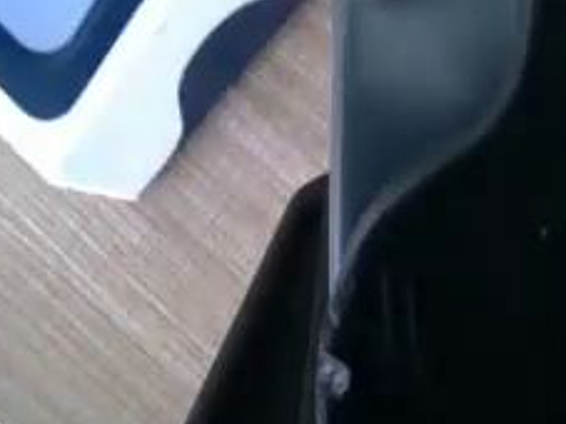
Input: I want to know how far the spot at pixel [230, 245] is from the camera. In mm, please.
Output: Approx. 244 mm.
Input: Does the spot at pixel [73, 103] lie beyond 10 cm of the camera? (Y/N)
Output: Y.
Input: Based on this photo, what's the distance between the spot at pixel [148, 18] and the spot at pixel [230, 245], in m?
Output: Approx. 0.076 m.
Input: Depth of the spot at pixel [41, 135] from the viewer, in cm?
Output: Approx. 20.2 cm.
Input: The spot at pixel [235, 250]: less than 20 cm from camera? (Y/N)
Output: N.
